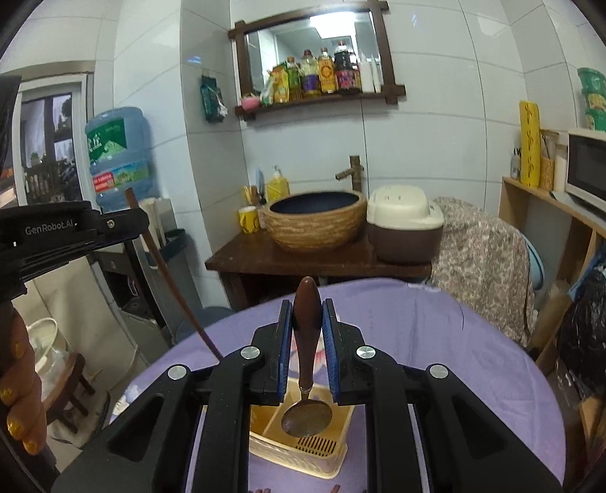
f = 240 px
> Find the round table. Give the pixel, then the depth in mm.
(443, 345), 359 millimetres
